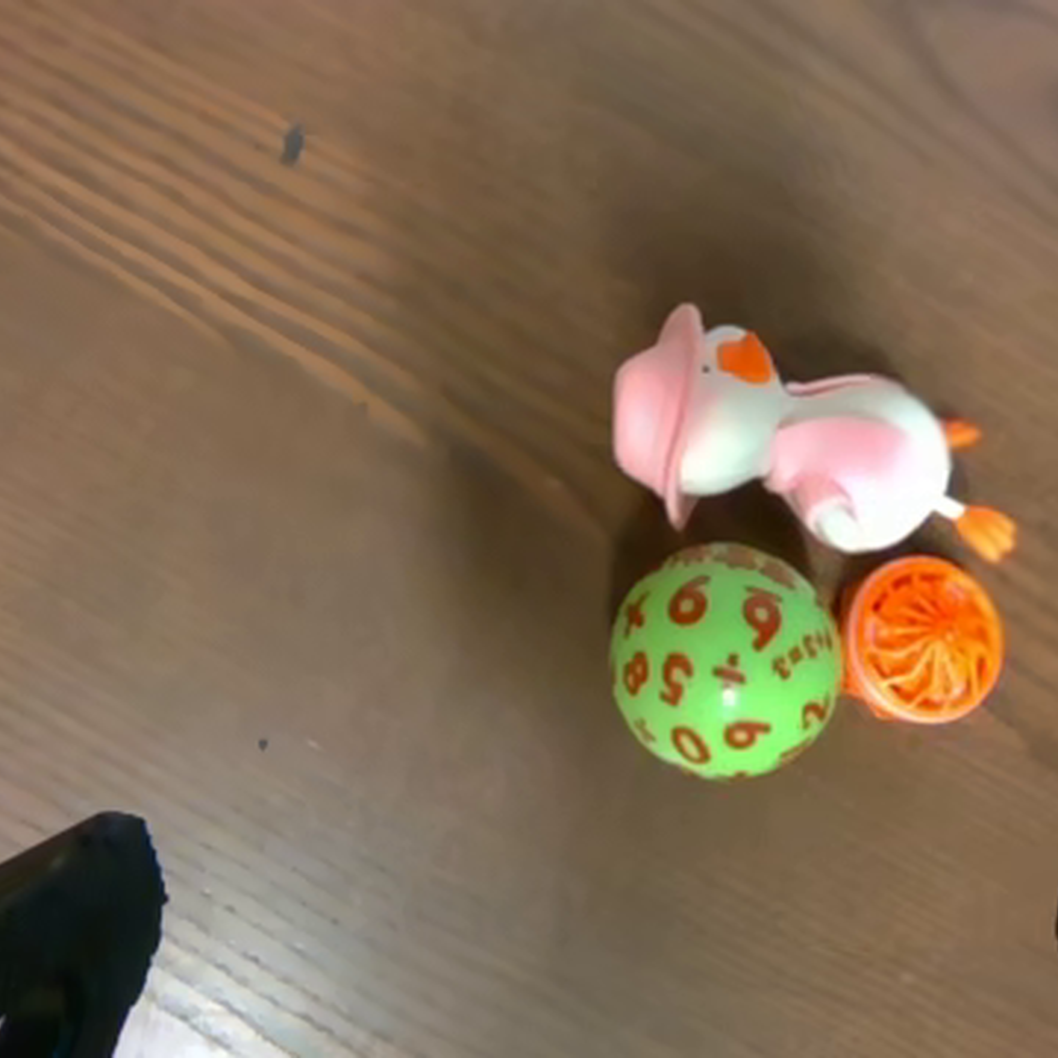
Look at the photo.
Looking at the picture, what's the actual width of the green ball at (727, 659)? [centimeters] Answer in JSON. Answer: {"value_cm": 6.1}
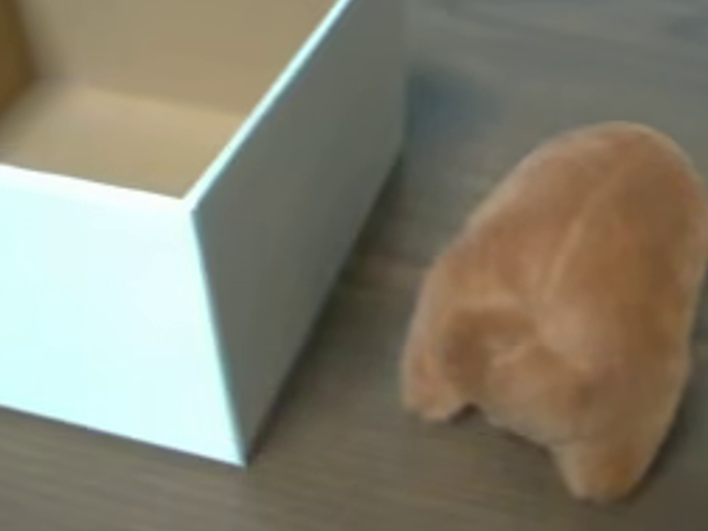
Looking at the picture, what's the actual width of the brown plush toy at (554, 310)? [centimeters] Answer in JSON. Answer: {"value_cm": 7.4}
